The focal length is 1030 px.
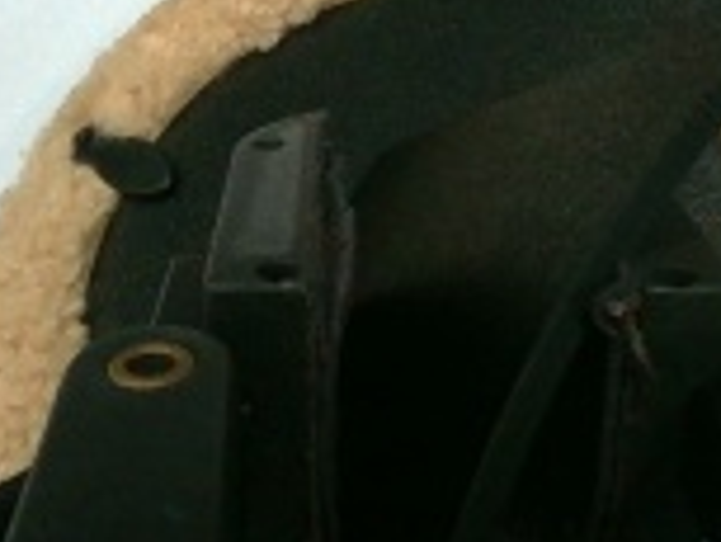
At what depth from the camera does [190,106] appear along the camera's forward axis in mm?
147

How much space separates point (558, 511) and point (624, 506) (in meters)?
0.011

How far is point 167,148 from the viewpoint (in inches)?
5.70

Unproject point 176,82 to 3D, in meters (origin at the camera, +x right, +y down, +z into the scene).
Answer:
(-0.027, -0.027, 0.146)

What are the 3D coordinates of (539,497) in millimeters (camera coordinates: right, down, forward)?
(16, 20, 94)

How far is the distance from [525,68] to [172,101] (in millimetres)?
52

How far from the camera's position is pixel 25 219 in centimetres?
14.1

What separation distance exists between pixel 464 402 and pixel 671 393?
0.62 inches

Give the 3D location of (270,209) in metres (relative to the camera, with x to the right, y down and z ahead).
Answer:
(-0.008, -0.005, 0.089)

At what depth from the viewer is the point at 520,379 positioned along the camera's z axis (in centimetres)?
7.8

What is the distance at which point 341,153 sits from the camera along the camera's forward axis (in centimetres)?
13.0

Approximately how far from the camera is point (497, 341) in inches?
3.20

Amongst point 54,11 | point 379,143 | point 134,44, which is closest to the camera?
point 379,143

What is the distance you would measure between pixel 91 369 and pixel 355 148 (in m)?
0.064

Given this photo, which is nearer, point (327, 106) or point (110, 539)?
point (110, 539)

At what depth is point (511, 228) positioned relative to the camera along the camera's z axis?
0.086m

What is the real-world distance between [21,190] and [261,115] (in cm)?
3.6

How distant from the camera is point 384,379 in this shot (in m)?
0.092

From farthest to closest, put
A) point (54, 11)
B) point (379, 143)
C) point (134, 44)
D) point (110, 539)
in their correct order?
point (54, 11), point (134, 44), point (379, 143), point (110, 539)

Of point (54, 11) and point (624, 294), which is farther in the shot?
point (54, 11)

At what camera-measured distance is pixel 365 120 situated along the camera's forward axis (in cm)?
13.2

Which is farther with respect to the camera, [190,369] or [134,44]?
[134,44]

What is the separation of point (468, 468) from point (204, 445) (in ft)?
0.076
